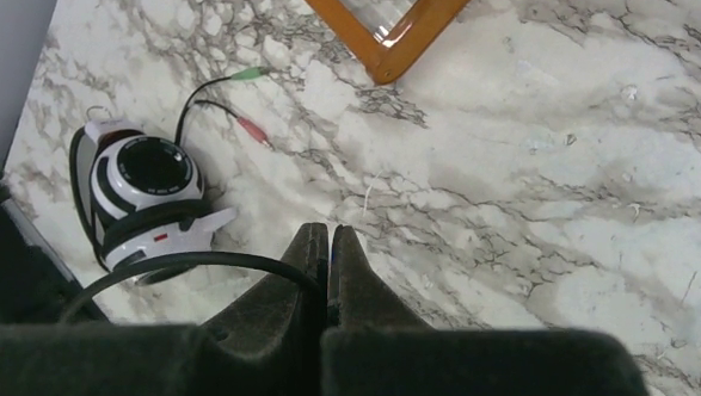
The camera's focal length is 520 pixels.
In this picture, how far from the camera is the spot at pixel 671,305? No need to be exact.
312 millimeters.
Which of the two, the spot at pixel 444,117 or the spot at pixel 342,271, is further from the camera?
The spot at pixel 444,117.
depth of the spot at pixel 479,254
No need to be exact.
373 millimeters.
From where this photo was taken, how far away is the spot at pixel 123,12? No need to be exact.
587 millimeters.
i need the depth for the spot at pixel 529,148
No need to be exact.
353 millimeters.
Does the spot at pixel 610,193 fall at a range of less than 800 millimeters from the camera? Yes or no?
Yes.
